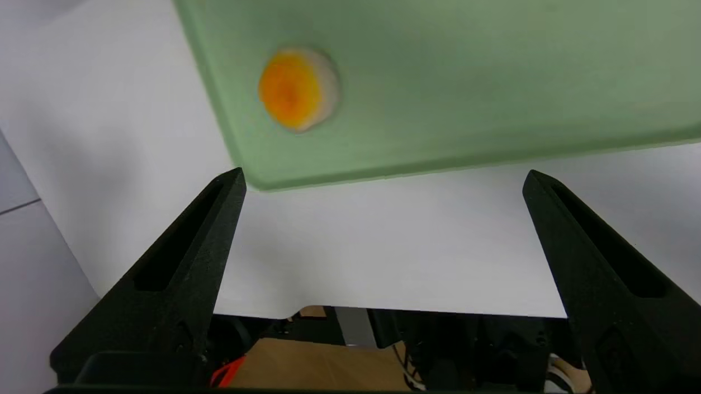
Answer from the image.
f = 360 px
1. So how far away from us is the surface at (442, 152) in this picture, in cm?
28
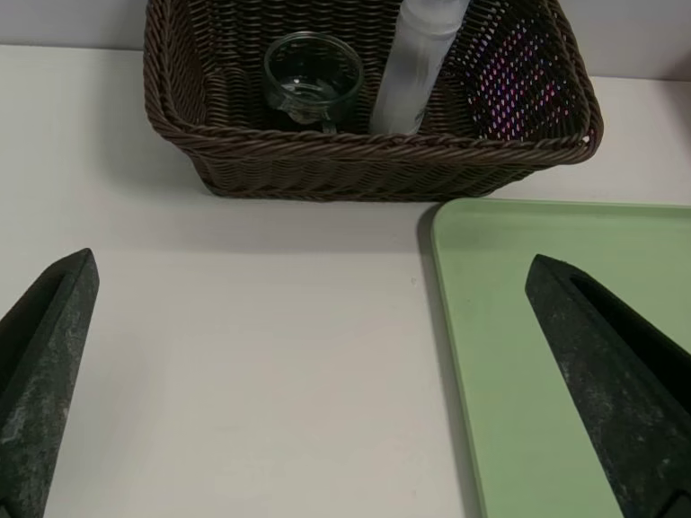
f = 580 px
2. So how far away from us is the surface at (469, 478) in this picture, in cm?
36
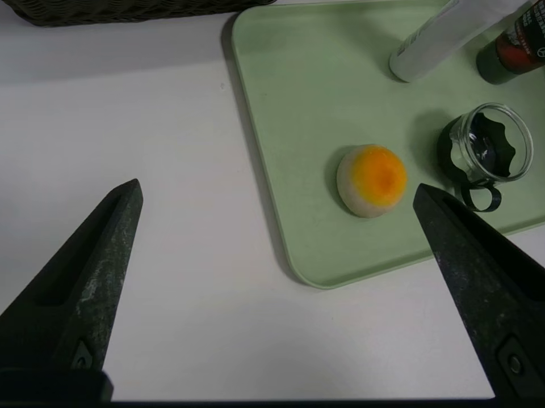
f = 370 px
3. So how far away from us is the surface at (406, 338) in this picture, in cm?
34
